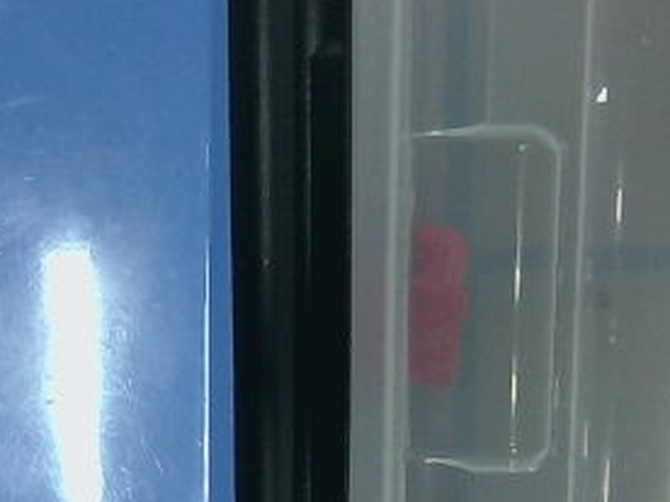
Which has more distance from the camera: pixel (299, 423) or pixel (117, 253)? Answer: pixel (117, 253)
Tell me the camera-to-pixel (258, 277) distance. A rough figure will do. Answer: 0.27 metres
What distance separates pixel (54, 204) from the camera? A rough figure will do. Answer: 0.44 metres
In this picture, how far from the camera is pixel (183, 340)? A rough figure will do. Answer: 0.44 metres
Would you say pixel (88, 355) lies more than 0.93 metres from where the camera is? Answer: no
